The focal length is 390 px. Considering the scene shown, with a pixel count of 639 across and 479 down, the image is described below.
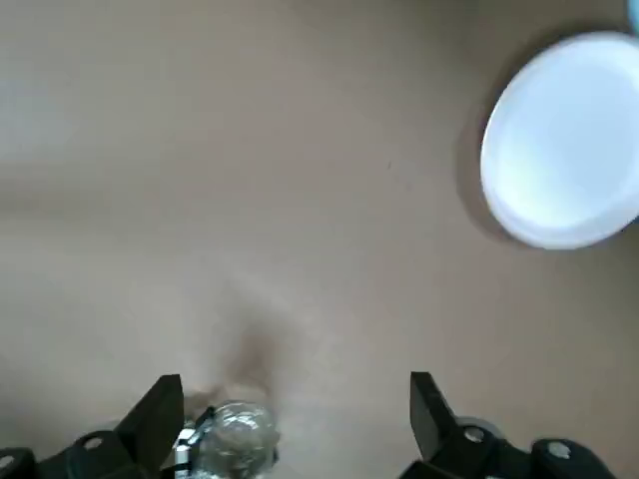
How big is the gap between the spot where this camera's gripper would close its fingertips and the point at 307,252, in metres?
0.23

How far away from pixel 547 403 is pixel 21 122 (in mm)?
619

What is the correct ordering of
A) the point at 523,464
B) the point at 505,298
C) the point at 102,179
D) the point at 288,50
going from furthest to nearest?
the point at 505,298
the point at 102,179
the point at 288,50
the point at 523,464

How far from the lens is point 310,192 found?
36.7cm

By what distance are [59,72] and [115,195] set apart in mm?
110

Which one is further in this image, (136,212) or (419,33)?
(136,212)

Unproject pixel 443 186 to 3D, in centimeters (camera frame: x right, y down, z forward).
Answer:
(11.8, -5.3, 37.1)

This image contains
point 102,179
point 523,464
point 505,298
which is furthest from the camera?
point 505,298

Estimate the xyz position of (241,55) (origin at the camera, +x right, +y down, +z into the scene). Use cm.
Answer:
(-6.8, -15.9, 32.9)

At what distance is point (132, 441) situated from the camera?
10.4cm

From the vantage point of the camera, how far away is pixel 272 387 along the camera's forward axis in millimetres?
430

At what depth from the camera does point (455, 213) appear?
0.38m

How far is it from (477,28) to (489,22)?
0.01m

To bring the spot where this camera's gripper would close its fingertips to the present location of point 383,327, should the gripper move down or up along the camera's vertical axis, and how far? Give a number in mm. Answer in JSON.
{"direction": "down", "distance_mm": 38}

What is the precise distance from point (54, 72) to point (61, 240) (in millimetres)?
152

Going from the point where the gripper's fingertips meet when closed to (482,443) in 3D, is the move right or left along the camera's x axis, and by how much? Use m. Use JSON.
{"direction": "right", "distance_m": 0.048}

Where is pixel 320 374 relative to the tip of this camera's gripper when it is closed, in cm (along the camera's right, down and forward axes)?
(0.9, 9.3, 27.2)

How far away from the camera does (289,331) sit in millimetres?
409

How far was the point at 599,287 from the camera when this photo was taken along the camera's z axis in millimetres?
411

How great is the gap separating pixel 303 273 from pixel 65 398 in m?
0.30

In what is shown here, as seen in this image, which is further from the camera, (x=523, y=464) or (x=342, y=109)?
(x=342, y=109)

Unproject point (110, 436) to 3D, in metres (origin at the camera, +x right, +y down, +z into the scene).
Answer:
(-0.055, 0.051, 0.100)

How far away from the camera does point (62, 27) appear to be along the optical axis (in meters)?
0.32

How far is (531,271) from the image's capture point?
40.2 centimetres

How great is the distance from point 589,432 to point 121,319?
56.0cm

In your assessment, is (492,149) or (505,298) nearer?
(492,149)

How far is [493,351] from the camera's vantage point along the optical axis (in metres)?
0.43
